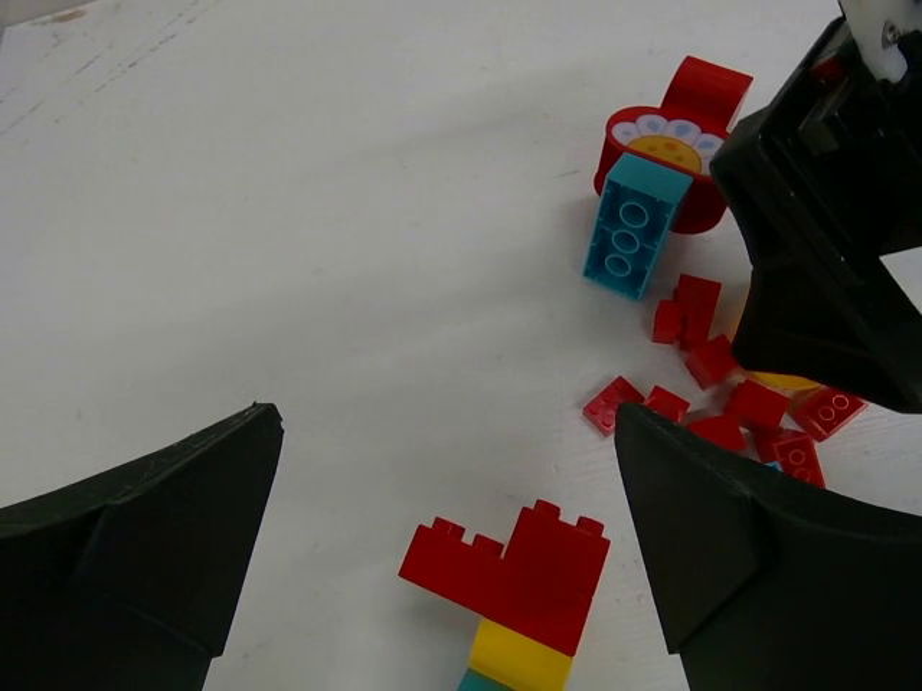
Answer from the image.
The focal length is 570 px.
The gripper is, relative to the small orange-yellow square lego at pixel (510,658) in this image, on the left.
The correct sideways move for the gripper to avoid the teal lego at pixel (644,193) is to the left.
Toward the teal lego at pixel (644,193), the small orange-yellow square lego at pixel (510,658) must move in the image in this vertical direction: up.
